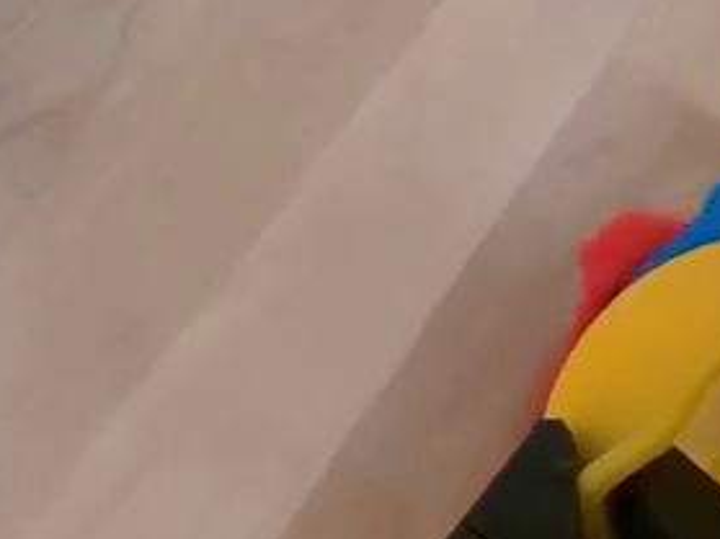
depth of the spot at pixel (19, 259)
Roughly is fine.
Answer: roughly 209 mm
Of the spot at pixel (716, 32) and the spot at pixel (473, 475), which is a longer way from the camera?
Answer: the spot at pixel (716, 32)
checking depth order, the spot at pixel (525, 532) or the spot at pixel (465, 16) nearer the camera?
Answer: the spot at pixel (525, 532)
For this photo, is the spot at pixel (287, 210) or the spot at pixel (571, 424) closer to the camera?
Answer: the spot at pixel (571, 424)
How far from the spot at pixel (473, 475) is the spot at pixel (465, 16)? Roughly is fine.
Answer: roughly 125 mm
